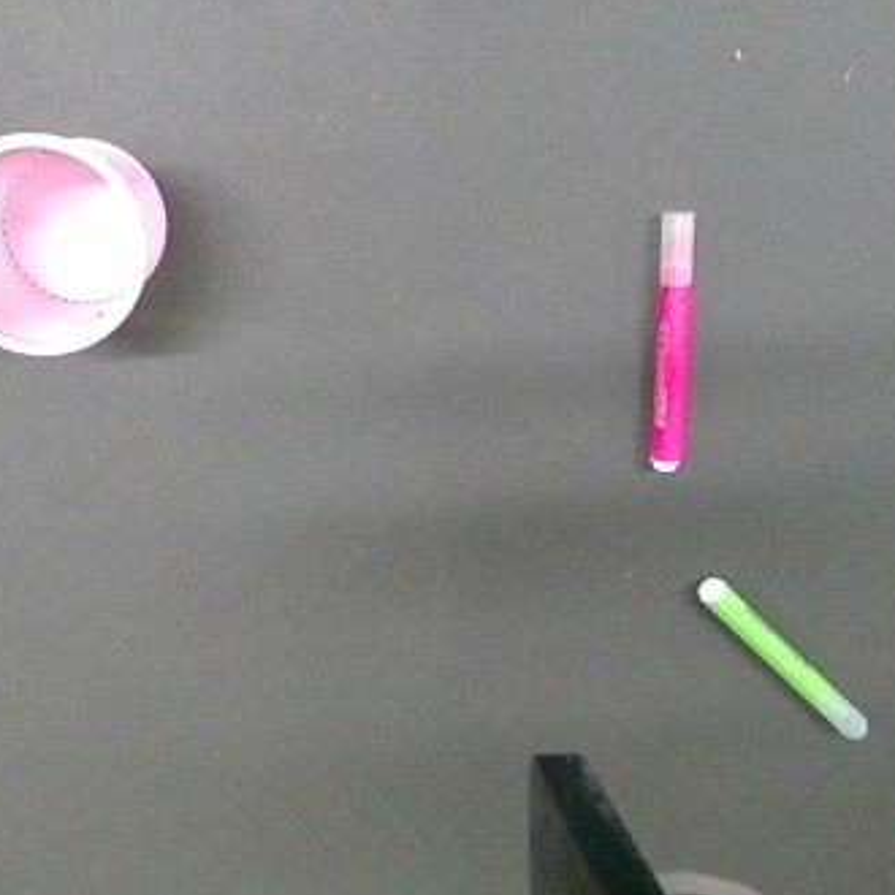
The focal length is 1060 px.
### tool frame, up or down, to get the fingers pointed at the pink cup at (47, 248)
Up

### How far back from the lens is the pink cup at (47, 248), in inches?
Approximately 20.4 inches

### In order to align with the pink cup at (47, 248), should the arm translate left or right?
Left

